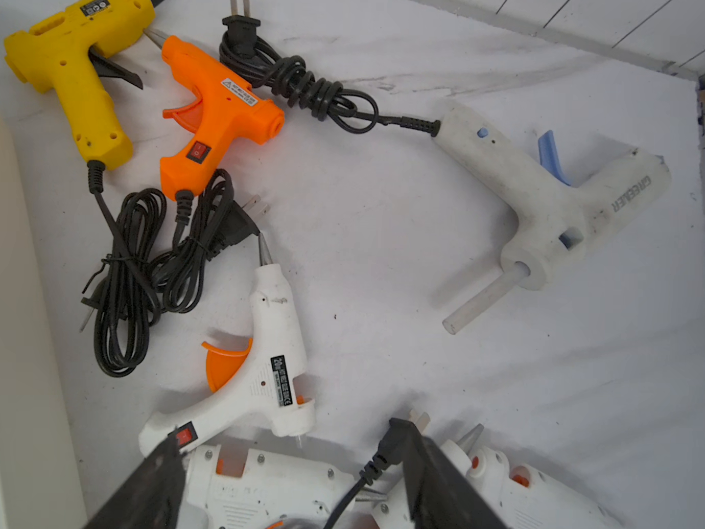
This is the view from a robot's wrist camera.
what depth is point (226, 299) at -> I'd say 23.5 centimeters.
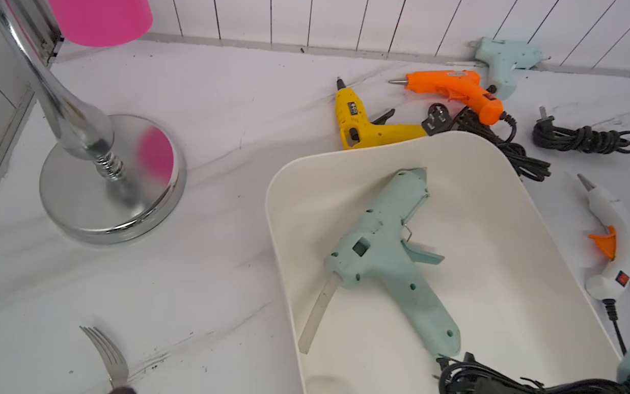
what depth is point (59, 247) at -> I'd say 33.5 centimeters.
